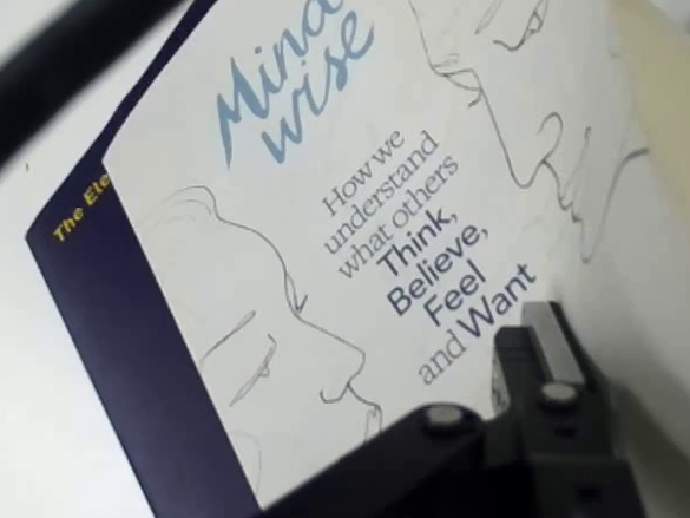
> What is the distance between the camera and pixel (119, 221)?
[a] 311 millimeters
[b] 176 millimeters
[a]
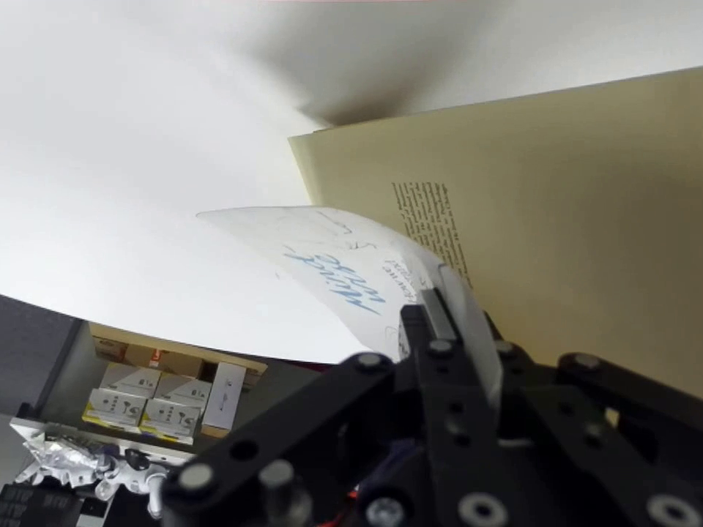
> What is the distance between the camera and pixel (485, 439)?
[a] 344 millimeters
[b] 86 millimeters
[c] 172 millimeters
[b]
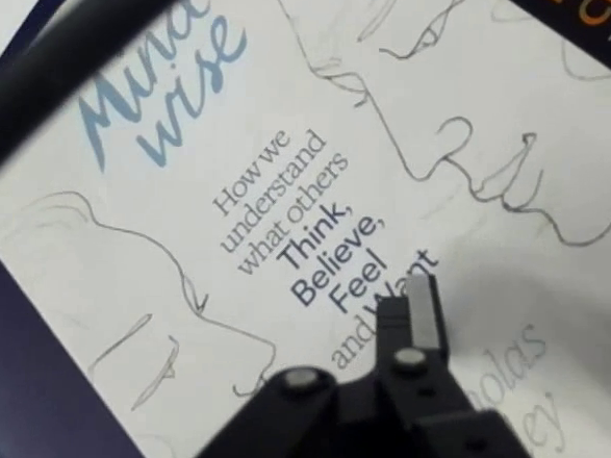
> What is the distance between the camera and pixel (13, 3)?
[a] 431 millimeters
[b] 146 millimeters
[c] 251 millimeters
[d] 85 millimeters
[a]
